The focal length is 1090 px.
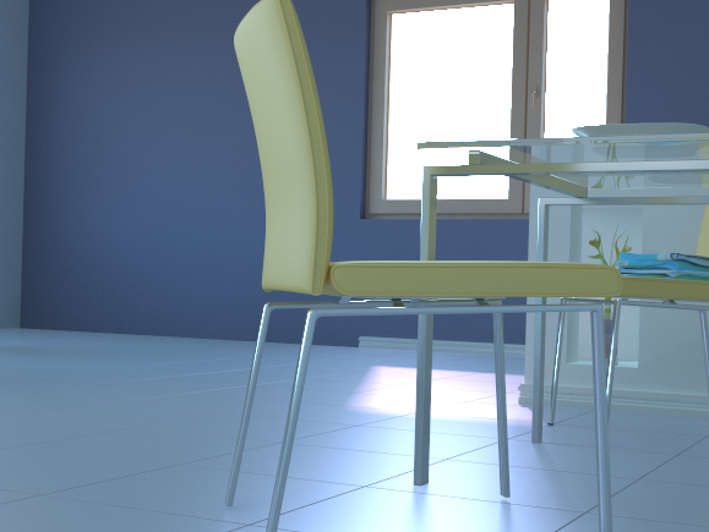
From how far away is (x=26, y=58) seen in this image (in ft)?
23.7

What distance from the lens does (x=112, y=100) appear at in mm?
6887

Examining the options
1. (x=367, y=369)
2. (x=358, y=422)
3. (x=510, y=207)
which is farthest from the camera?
(x=510, y=207)

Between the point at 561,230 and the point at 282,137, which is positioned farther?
the point at 561,230

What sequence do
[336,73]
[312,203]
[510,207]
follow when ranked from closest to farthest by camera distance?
1. [312,203]
2. [510,207]
3. [336,73]

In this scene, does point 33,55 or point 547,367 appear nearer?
point 547,367

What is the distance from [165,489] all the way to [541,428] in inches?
38.7

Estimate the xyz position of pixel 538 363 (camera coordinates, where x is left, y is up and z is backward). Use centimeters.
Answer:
(-41, -22, -242)

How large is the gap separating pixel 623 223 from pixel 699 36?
211 cm

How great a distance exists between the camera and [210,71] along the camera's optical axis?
6.54m

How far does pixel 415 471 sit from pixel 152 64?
5.31m

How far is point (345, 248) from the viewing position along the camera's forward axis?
19.9ft

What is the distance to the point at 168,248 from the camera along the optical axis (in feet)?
21.8

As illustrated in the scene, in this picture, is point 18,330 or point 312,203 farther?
point 18,330

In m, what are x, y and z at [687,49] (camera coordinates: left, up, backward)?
(-1.62, 1.05, -5.22)

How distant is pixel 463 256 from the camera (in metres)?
5.74

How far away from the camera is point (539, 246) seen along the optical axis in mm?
2429

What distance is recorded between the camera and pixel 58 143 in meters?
7.08

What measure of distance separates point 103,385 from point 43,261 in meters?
3.84

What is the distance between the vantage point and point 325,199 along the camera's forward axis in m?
1.33

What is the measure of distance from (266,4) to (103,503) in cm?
80

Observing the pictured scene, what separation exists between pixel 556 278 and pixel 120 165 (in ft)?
18.9

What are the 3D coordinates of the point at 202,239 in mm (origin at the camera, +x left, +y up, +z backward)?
(902, 159, -6534)
